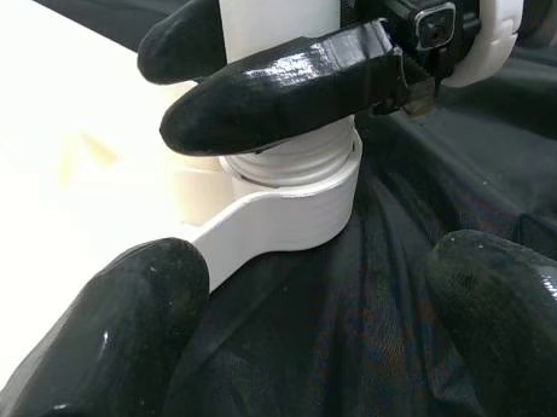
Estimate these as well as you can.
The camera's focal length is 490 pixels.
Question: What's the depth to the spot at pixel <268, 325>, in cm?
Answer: About 17.1 centimeters from the camera.

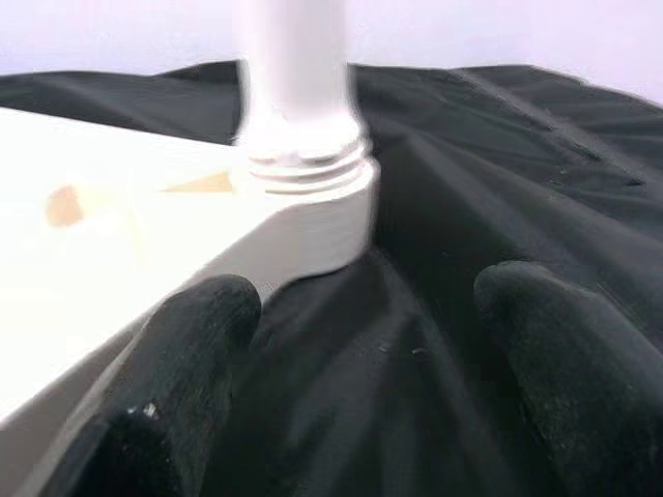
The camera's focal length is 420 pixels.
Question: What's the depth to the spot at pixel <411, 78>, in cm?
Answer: About 40.8 centimeters from the camera.

